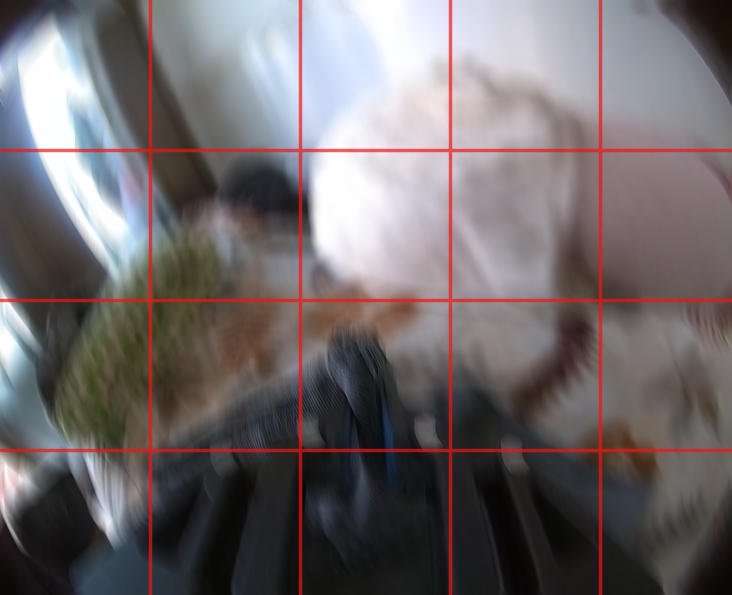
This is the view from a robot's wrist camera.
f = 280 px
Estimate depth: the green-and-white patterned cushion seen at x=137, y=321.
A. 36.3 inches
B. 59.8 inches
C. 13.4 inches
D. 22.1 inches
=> C. 13.4 inches
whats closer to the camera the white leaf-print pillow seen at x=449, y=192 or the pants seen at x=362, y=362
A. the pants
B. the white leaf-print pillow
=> A. the pants
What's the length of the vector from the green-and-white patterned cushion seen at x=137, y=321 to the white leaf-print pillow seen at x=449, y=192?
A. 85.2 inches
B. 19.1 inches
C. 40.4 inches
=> B. 19.1 inches
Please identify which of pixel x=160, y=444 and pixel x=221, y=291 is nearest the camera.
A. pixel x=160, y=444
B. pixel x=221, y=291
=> A. pixel x=160, y=444
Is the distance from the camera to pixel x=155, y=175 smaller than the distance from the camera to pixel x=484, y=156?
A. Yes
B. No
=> B. No
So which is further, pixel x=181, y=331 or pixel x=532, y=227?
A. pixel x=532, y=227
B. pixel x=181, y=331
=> B. pixel x=181, y=331
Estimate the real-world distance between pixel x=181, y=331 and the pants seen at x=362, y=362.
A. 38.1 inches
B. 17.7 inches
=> B. 17.7 inches
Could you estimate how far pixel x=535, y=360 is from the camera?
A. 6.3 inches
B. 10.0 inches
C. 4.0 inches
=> B. 10.0 inches
